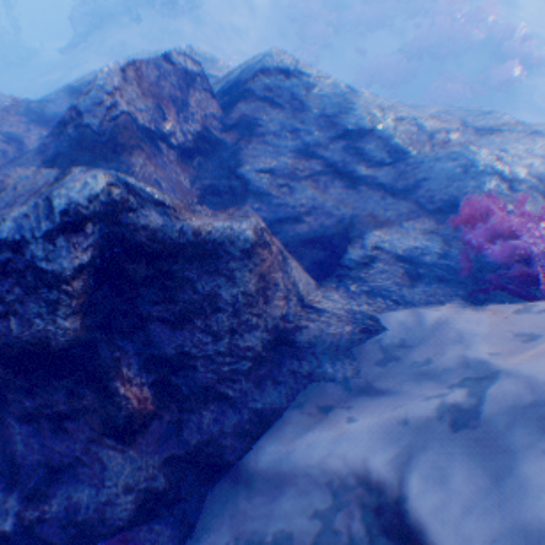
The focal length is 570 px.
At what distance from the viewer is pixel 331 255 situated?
6385mm

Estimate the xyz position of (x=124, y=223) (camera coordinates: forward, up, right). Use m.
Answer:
(4.30, 0.37, -1.16)

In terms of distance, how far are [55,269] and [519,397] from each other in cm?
327

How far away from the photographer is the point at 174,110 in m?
6.74

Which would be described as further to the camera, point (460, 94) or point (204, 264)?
point (460, 94)

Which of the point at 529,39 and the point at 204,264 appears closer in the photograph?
the point at 204,264

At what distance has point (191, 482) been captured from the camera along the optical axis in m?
4.88

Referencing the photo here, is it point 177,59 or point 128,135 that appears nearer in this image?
point 128,135

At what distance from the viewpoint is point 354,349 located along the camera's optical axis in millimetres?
5236

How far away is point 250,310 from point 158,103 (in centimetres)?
306

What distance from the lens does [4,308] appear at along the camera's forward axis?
3.93 metres

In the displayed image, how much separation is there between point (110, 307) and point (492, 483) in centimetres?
307

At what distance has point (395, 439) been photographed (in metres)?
4.19

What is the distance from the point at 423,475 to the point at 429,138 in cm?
453

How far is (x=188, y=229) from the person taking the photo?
4480 mm

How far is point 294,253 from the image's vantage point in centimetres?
641

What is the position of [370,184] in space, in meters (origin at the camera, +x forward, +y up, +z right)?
(6.87, 0.96, 1.06)

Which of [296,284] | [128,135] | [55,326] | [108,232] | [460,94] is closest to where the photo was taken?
[55,326]

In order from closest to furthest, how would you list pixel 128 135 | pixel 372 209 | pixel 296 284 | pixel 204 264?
pixel 204 264
pixel 296 284
pixel 128 135
pixel 372 209

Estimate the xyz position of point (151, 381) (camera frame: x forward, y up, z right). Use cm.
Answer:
(462, -93, -104)

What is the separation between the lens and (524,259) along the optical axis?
596 cm

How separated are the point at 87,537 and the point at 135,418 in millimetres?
1194

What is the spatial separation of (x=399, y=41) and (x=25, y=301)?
19947mm
